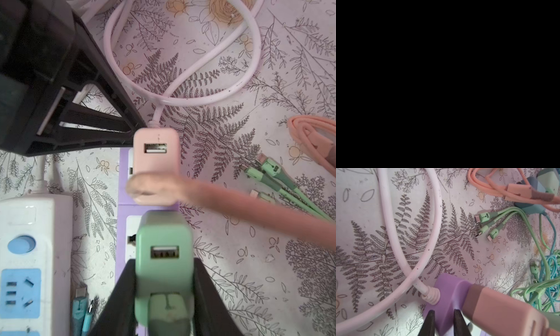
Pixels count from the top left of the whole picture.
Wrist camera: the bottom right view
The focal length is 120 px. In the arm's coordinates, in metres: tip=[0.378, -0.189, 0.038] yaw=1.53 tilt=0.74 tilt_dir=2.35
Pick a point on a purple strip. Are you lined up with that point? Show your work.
Purple strip: at (449, 289)
Spot straight below the gripper: (443, 317)
Gap right in the picture ≈ 0.006 m
Gap up in the picture ≈ 0.018 m
Picture right, in the arm's axes = (cos(yaw), sin(yaw)) = (cos(1.53), sin(1.53)) = (0.041, 0.999)
Picture up, in the arm's axes = (-sin(yaw), cos(yaw)) = (-0.999, 0.041)
Move = gap right × picture right + gap up × picture up = 0.006 × (0.041, 0.999) + 0.018 × (-0.999, 0.041) = (-0.018, 0.007) m
Target = tip + move = (0.378, -0.189) + (-0.018, 0.007) = (0.360, -0.182) m
Length of the move = √((-0.018)² + 0.007²) = 0.019 m
Lined up (within 0.02 m)? 0.019 < 0.02, so yes
